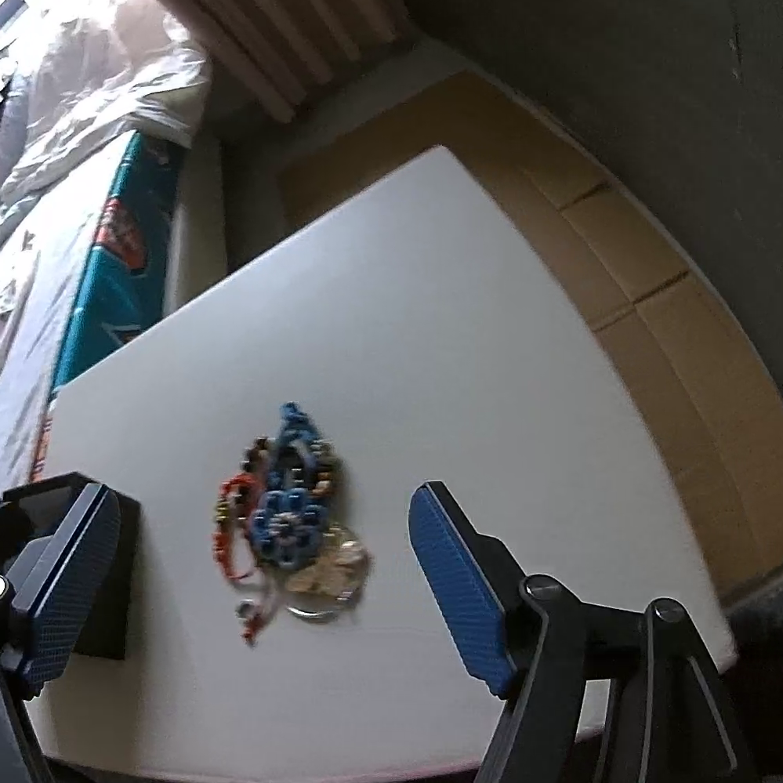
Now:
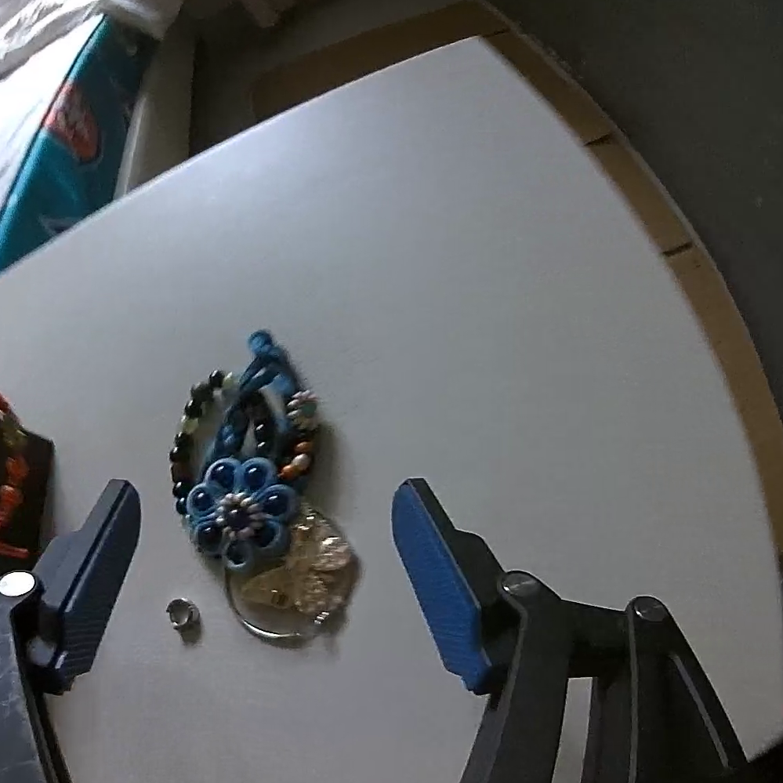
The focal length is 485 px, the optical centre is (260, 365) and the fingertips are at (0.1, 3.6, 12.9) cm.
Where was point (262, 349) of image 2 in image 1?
[291, 415]
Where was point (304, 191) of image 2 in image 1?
[321, 294]
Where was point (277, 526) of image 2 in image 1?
[314, 533]
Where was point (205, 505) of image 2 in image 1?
[263, 524]
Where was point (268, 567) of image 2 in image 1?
[306, 565]
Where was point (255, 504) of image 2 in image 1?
[298, 519]
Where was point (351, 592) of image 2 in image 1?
[366, 578]
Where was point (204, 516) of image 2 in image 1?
[262, 532]
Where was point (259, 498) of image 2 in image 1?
[300, 515]
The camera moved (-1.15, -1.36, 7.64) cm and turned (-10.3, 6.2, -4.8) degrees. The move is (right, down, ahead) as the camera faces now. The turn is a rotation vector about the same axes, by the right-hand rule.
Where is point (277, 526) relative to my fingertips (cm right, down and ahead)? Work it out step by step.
In image 1: (314, 533)
Lens distortion: small
Corrected for the turn = (314, 533) rotated by (10.3, -6.2, 4.8) degrees = (250, 441)
Parallax in y = 441 − 526 = -85 px
Pixels from centre = 441 − 365 = 76 px
Depth = (focal length × move down − pixels from centre × move ahead) ÷ parallax = (485 × (-1.36) − 76 × 7.64) ÷ (-85) = (-659.6 − 580.64) ÷ (-85) = -1240.24 ÷ (-85) = 14.6 cm
Right of the camera ≈ 0.6 cm
Down from the camera ≈ 5.0 cm
From the fingertips = (right, down, depth) − fingertips = (0.6, 5.0, 14.6) − (0.1, 3.6, 12.9) = (0.5, 1.4, 1.7) cm
Between the fingers? maybe
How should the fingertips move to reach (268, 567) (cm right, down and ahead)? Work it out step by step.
In image 1: (306, 565)
Lens distortion: small
Corrected for the turn = (306, 565) rotated by (10.3, -6.2, 4.8) degrees = (240, 469)
Parallax in y = 469 − 567 = -98 px
Pixels from centre = 469 − 365 = 104 px
Depth = (focal length × move down − pixels from centre × move ahead) ÷ parallax = (485 × (-1.36) − 104 × 7.64) ÷ (-98) = (-659.6 − 794.56) ÷ (-98) = -1454.16 ÷ (-98) = 14.8 cm
Right of the camera ≈ 0.3 cm
Down from the camera ≈ 6.6 cm
From the fingertips = (right, down, depth) − fingertips = (0.3, 6.6, 14.8) − (0.1, 3.6, 12.9) = (0.2, 3.0, 1.9) cm
Between the fingers? no
